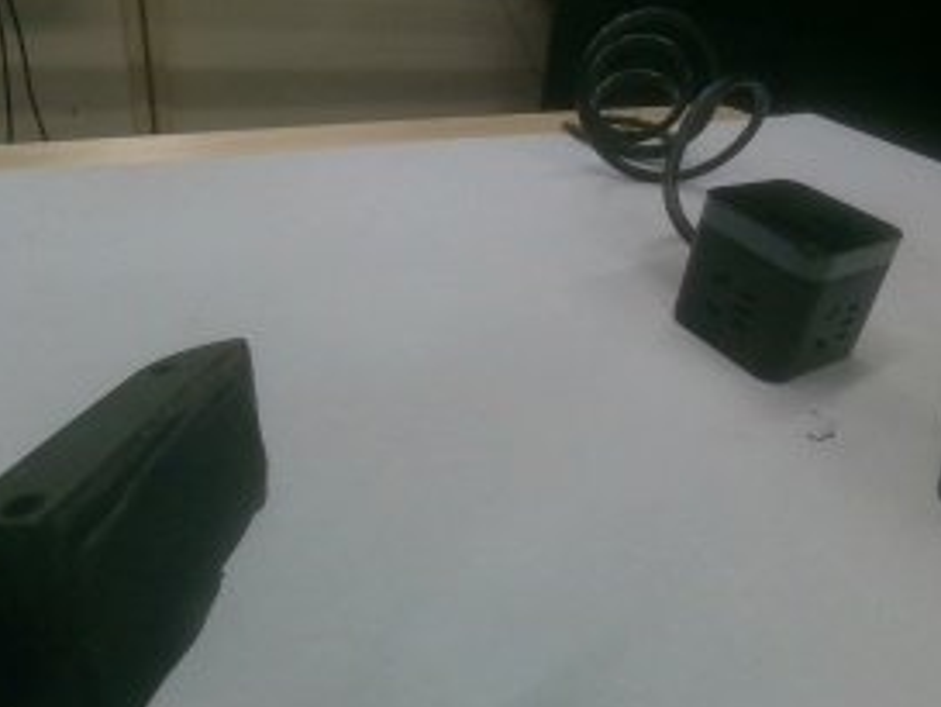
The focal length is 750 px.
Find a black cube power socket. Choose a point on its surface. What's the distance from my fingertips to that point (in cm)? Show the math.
Where the fingertips would meet: pixel (591, 370), depth ≈ 11.4 cm
Black cube power socket: pixel (794, 253), depth ≈ 26.2 cm
Ahead = object depth − fingertip depth = 26.2 − 11.4 = 14.8 cm
Right of the fingertips ≈ 8.4 cm
Down from the fingertips ≈ -3.1 cm
Distance = √(ahead² + right² + down²) = √(14.8² + 8.4² + (-3.1)²) = 17.3 cm
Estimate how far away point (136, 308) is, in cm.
26.2
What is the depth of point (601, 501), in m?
0.217
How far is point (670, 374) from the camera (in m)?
0.280
